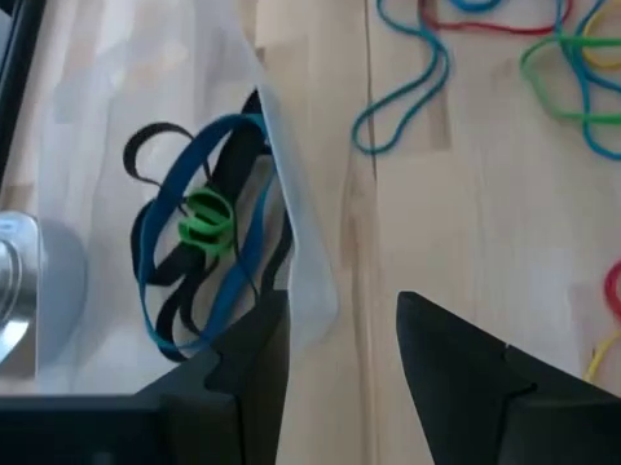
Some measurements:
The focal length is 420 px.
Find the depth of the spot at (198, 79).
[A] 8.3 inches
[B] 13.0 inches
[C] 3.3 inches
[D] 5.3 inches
[B] 13.0 inches
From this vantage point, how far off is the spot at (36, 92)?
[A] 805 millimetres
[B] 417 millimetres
[B] 417 millimetres
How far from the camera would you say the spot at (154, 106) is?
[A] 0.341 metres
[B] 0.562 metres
[A] 0.341 metres
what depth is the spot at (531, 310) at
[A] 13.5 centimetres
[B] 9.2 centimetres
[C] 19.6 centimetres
[C] 19.6 centimetres
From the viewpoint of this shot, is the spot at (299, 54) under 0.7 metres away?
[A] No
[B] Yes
[B] Yes
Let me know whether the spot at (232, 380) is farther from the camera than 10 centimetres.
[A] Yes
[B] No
[B] No
